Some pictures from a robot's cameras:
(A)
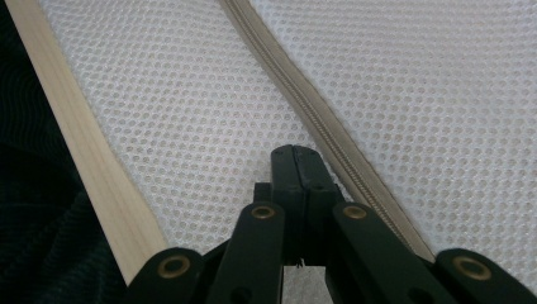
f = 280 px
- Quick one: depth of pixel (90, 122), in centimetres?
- around 12.9 centimeters
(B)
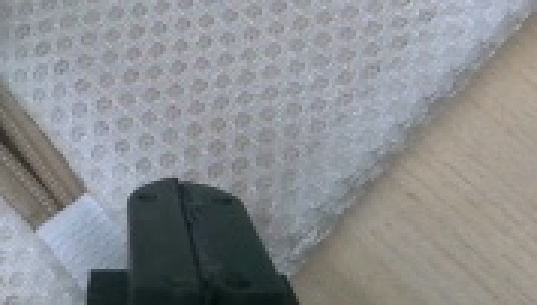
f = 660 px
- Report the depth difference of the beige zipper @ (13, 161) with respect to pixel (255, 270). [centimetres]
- around 3.9 centimeters
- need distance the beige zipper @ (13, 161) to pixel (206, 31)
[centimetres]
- around 4.2 centimeters
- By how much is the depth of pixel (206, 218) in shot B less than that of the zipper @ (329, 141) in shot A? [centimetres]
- 3.2 centimeters
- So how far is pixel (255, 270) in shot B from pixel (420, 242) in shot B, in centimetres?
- around 5.1 centimeters
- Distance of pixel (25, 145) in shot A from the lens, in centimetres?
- around 16.3 centimeters
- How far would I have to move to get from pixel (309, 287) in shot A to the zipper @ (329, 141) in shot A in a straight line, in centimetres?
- around 5.6 centimeters
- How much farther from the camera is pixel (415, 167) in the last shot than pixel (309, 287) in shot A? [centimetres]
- 2.5 centimeters
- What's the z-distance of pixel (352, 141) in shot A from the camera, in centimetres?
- around 11.4 centimeters
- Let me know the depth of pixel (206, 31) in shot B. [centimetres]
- around 12.1 centimeters
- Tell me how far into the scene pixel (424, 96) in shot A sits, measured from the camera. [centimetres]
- around 11.4 centimeters
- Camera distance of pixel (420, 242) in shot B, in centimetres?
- around 11.7 centimeters
